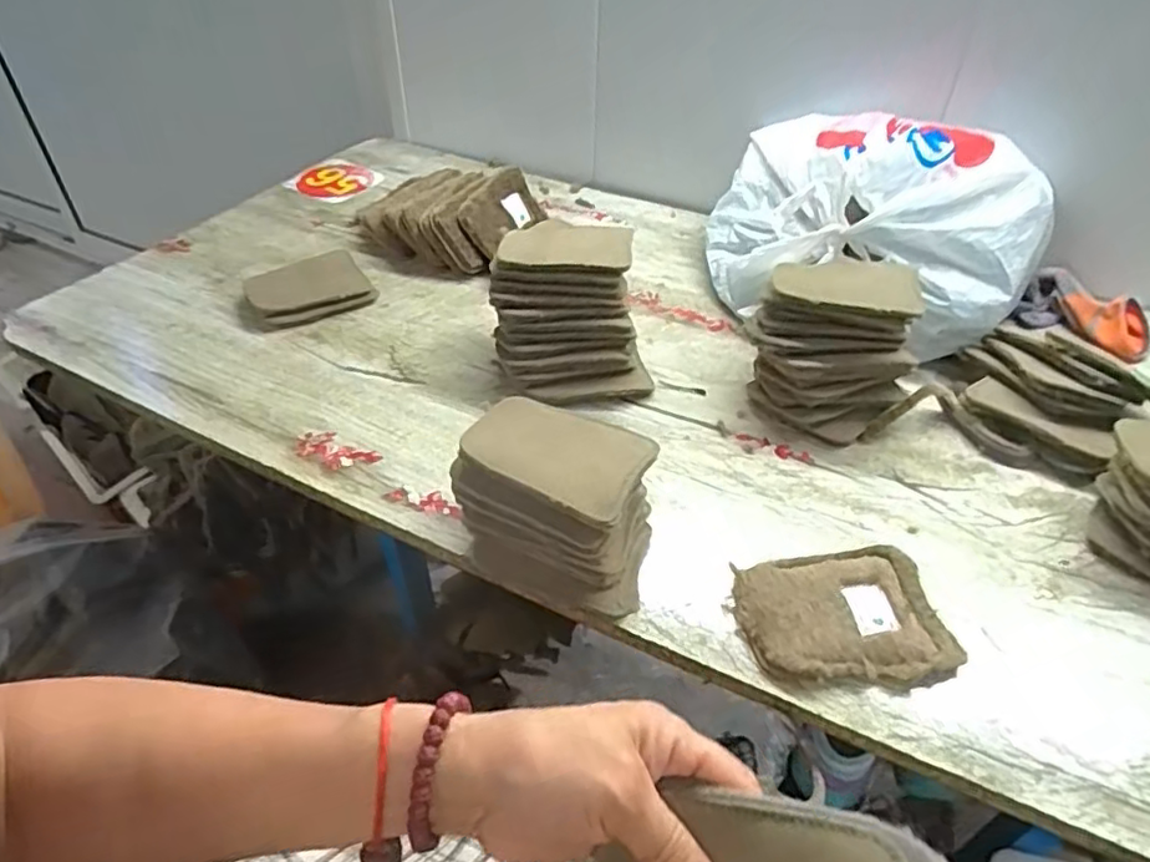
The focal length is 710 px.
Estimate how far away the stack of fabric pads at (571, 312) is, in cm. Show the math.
Opposite edges: (568, 221), (568, 404)
Physical span ~ 15.8 cm
Span in the image = 404 - 221 = 183 px
Depth = focal length * physical span / span in the image = 710 * 15.8 / 183 = 61.3 cm
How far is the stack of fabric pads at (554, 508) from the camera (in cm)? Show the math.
Opposite edges: (449, 473), (651, 534)
Physical span ~ 14.2 cm
Span in the image = sqrt((651 - 449)**2 + (534 - 473)**2) = 211 px
Depth = focal length * physical span / span in the image = 710 * 14.2 / 211 = 47.8 cm
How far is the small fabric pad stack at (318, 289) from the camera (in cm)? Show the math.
Opposite edges: (247, 310), (366, 275)
Physical span ~ 12.9 cm
Span in the image = sqrt((366 - 247)**2 + (310 - 275)**2) = 124 px
Depth = focal length * physical span / span in the image = 710 * 12.9 / 124 = 73.9 cm
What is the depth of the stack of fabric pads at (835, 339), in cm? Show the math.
Opposite edges: (840, 256), (840, 445)
Physical span ~ 15.9 cm
Span in the image = 445 - 256 = 189 px
Depth = focal length * physical span / span in the image = 710 * 15.9 / 189 = 59.7 cm
